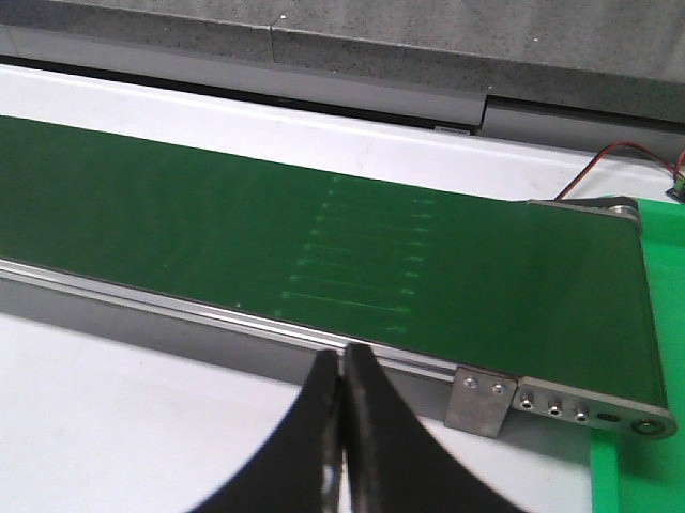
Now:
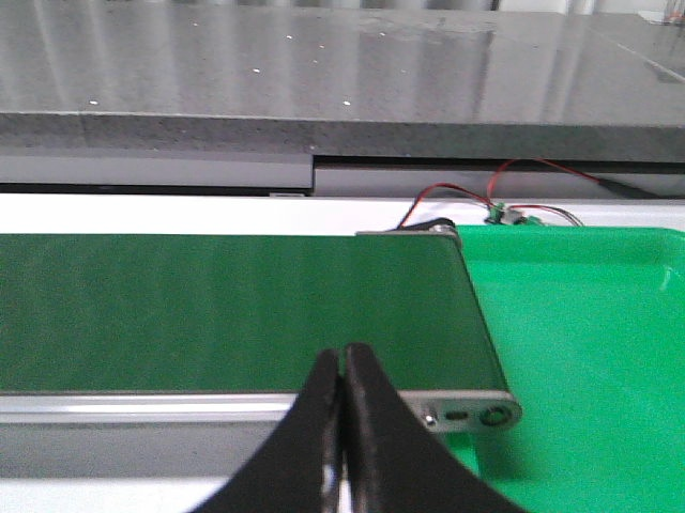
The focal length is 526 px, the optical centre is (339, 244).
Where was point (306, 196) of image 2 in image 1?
[472, 134]
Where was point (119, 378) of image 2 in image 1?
[303, 311]
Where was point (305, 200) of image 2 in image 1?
[470, 139]
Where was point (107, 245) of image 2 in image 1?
[292, 176]
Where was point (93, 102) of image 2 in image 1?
[283, 16]
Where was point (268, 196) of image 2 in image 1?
[433, 129]
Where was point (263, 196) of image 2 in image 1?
[428, 128]
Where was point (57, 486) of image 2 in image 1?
[240, 378]
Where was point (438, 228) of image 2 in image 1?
[618, 208]
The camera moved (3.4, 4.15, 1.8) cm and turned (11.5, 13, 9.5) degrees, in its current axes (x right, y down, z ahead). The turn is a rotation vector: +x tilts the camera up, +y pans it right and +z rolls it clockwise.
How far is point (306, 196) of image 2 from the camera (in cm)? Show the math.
In image 1: (472, 134)
Lens distortion: small
With the camera's turn undone = (472, 134) rotated by (-11.5, -13, -9.5) degrees = (338, 233)
Parallax in y = 233 - 196 = 37 px
Pixels from centre = 233 - 244 = -11 px
Depth = (focal length * move down - pixels from centre * move ahead) / parallax = (526 * 4.15 - (-11) * 1.8) / 37 = (2182.9 - (-19.8)) / 37 = 2202.7 / 37 = 59.5 cm
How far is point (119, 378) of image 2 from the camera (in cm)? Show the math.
In image 1: (303, 311)
Lens distortion: small
With the camera's turn undone = (303, 311) rotated by (-11.5, -13, -9.5) degrees = (196, 444)
Parallax in x = 196 - 119 = 77 px
Pixels from centre = 196 - 339 = -143 px
Depth = (focal length * move right - pixels from centre * move ahead) / parallax = (526 * 3.4 - (-143) * 1.8) / 77 = (1788.4 - (-257.4)) / 77 = 2045.8 / 77 = 26.6 cm
